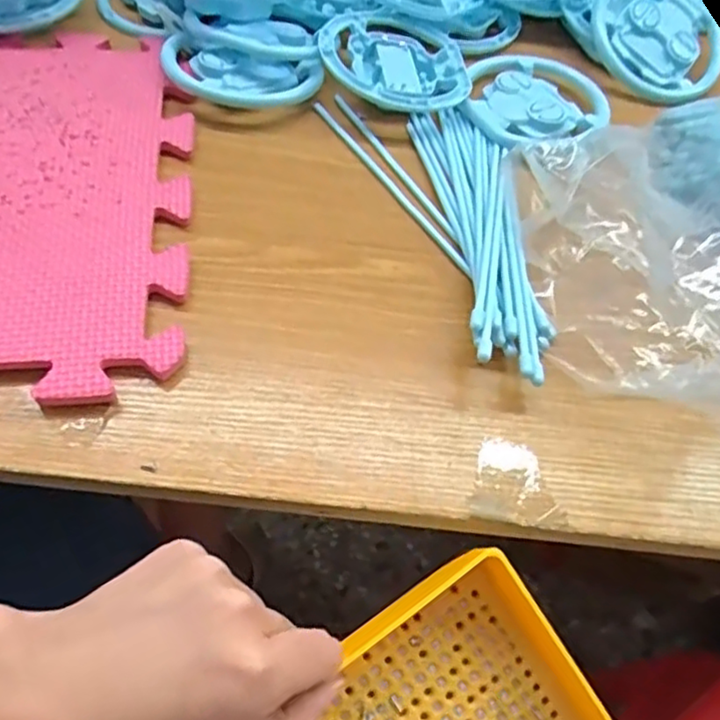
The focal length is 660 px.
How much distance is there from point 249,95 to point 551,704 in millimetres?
390

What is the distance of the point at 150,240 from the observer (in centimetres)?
35.7

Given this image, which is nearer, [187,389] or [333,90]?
[187,389]

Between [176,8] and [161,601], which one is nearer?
[161,601]

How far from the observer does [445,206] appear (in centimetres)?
39.4

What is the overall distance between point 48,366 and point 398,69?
0.985 ft

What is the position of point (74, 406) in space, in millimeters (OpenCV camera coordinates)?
(-130, 21, 301)

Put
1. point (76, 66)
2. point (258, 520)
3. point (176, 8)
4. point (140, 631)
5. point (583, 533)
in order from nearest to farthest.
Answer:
1. point (140, 631)
2. point (583, 533)
3. point (76, 66)
4. point (176, 8)
5. point (258, 520)

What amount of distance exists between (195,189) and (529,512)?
0.842 ft

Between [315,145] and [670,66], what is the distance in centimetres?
27.7

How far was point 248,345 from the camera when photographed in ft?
1.10

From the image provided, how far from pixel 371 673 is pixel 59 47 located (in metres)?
0.43

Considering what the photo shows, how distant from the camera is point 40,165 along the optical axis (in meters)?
0.37

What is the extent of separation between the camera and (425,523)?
29.7 centimetres

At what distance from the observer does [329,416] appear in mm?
315

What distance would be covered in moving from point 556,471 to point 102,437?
208 mm

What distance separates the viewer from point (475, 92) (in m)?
0.46

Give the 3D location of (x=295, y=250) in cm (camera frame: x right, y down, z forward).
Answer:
(-3.6, -6.1, 37.1)

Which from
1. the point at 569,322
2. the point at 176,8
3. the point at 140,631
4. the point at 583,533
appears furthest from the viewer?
the point at 176,8

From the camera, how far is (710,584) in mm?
948

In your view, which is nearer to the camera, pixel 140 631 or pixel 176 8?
pixel 140 631

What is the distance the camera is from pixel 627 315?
0.37 metres

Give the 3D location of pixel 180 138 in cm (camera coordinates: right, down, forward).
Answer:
(-11.0, -13.6, 40.7)
